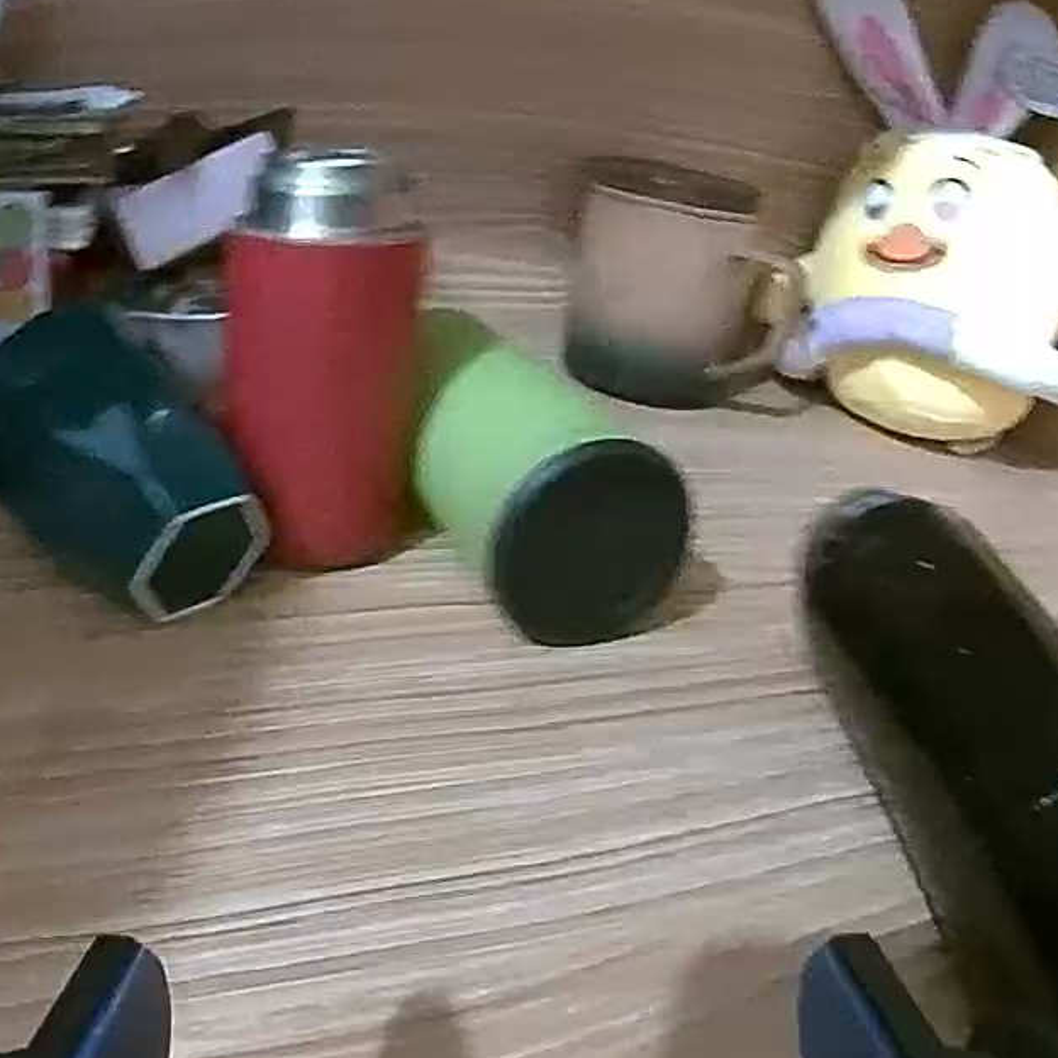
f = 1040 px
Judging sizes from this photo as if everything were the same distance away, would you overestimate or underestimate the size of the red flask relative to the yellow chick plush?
overestimate
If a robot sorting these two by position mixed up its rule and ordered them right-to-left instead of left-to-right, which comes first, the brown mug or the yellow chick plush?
the yellow chick plush
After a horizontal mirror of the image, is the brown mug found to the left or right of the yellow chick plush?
right
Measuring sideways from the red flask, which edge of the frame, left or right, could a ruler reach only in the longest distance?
right
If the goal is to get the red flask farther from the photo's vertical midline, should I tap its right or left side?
right
